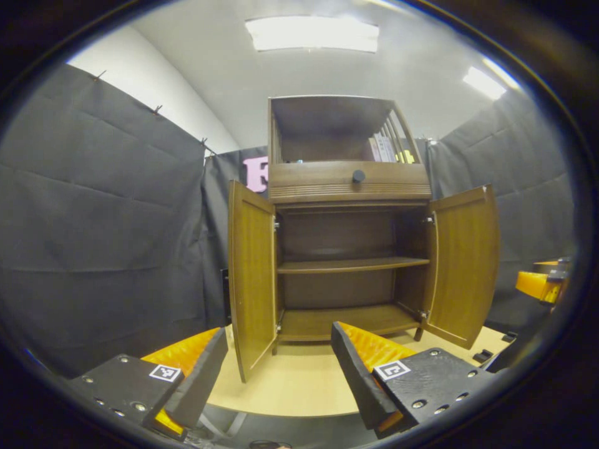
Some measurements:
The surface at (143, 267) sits 0.881 m from the camera.
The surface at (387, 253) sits 0.987 m from the camera.
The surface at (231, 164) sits 1.813 m from the camera.
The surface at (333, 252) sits 1.007 m from the camera.
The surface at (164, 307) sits 0.931 m from the camera.
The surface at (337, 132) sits 1.110 m from the camera.
